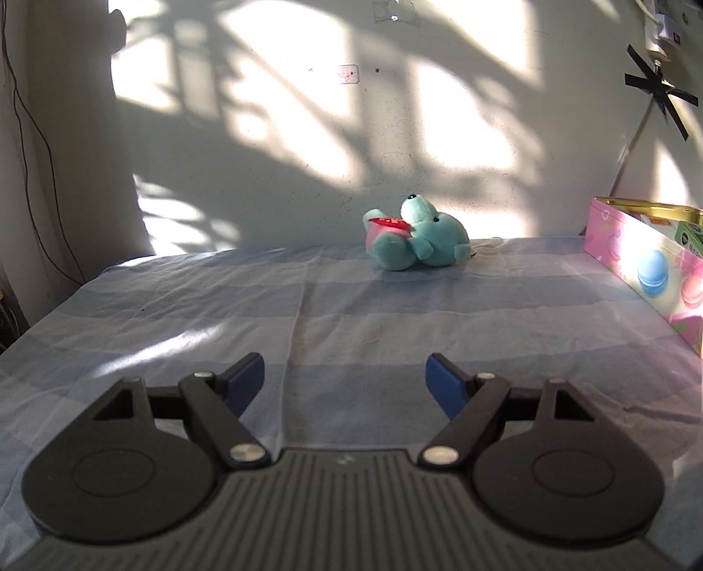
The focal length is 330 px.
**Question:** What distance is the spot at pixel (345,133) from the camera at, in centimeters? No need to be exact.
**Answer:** 37 cm

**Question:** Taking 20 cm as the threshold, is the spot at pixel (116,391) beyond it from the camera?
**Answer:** no

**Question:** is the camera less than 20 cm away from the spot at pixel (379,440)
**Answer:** yes

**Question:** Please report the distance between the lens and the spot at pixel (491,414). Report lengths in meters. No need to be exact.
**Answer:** 0.07 m

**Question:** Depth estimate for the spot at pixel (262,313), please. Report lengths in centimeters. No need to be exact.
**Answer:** 28 cm

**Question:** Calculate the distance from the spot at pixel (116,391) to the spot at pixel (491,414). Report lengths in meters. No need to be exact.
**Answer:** 0.10 m

